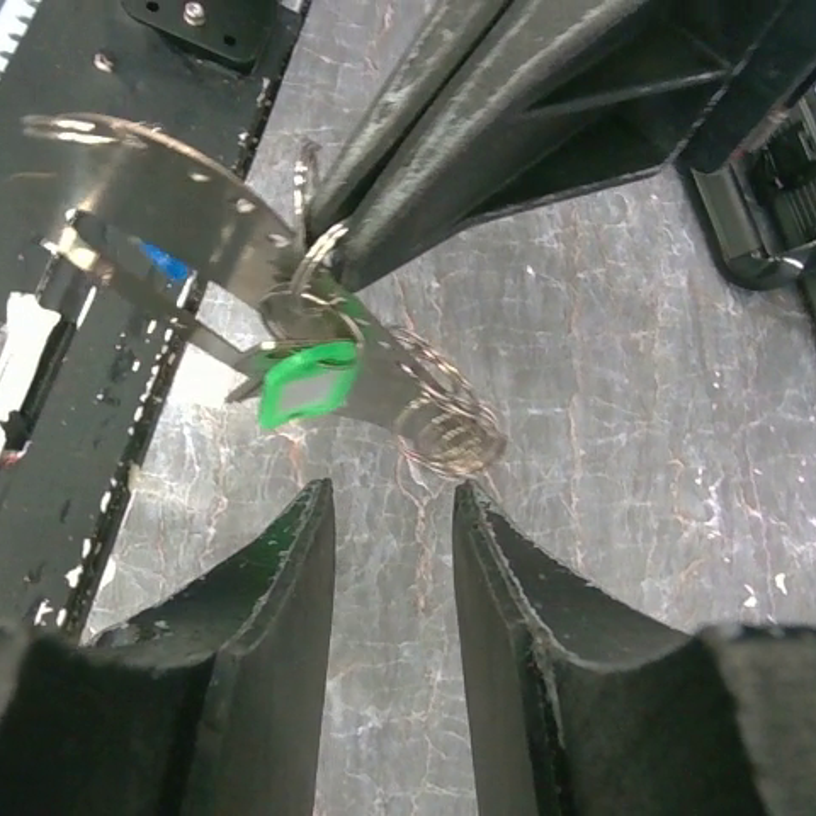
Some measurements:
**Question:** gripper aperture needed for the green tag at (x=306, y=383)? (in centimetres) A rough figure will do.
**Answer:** 2

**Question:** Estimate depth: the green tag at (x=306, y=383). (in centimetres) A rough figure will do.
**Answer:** 14

